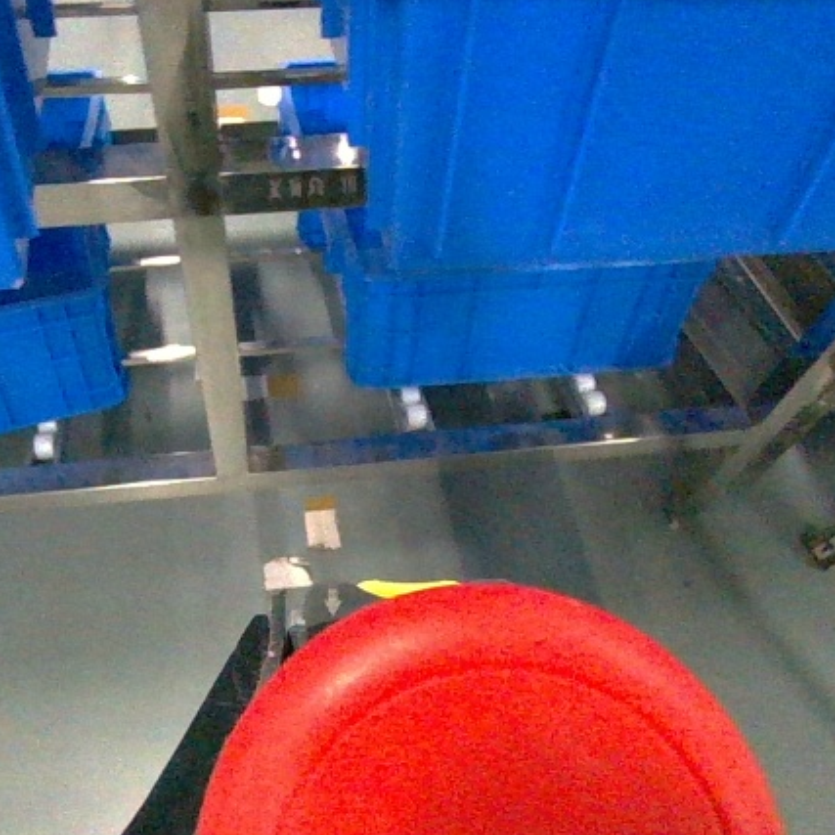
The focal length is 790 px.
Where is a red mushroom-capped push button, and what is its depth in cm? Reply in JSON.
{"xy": [495, 769], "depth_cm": 6.1}
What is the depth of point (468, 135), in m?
0.390
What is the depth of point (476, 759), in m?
0.061
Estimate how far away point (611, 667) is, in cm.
6.2
